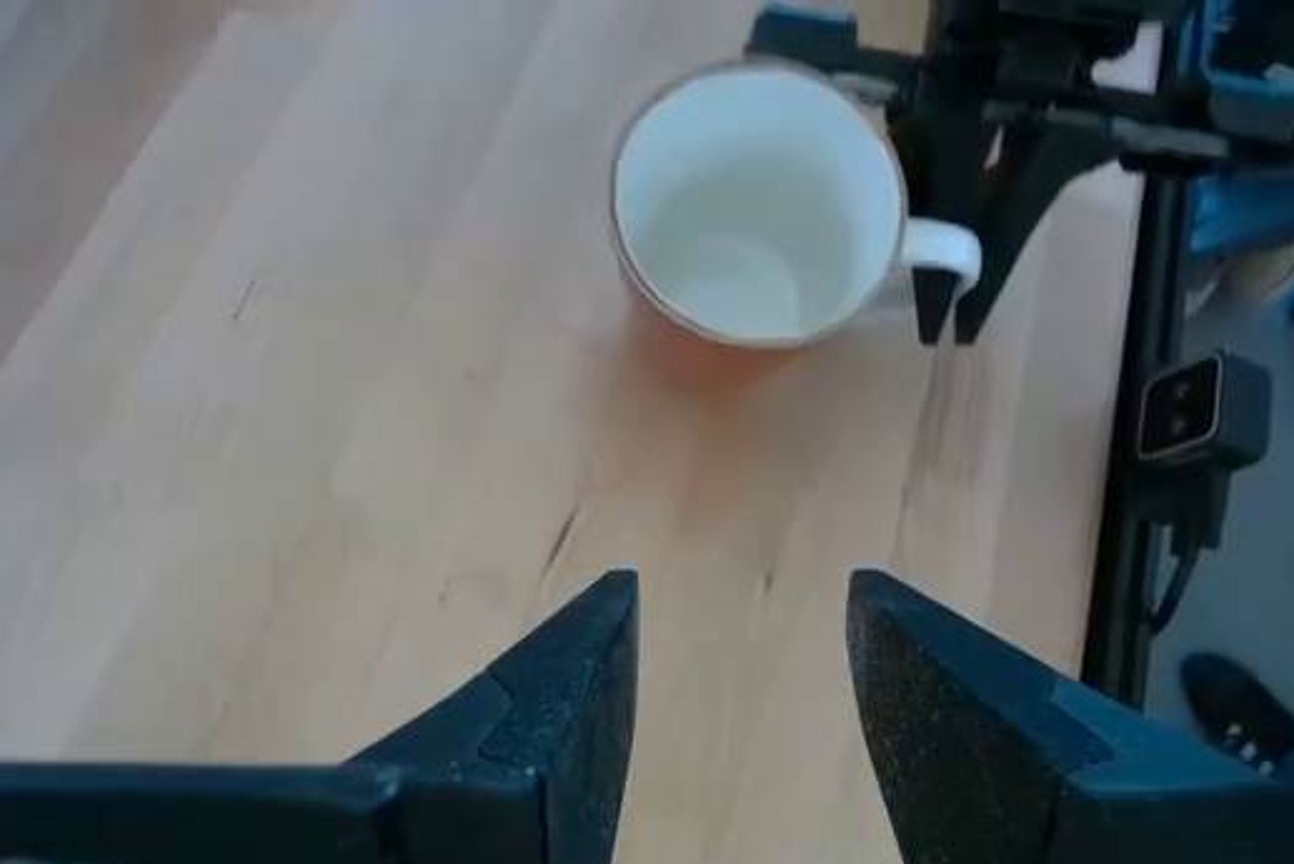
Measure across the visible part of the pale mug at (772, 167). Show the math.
Physical size ~ 8.9 cm
Edge pixels: (739, 63), (825, 333)
Size in the image = sqrt((825 - 739)**2 + (333 - 63)**2) = 283 px
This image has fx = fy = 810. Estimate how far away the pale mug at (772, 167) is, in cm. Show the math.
Distance = focal length * physical size / size in the image = 810 * 8.9 / 283 = 25.5 cm
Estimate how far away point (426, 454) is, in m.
0.344
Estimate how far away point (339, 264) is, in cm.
36.3
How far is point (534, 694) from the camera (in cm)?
6.9
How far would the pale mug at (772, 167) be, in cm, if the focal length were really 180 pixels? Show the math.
Distance = focal length * physical size / size in the image = 180 * 8.9 / 283 = 5.7 cm
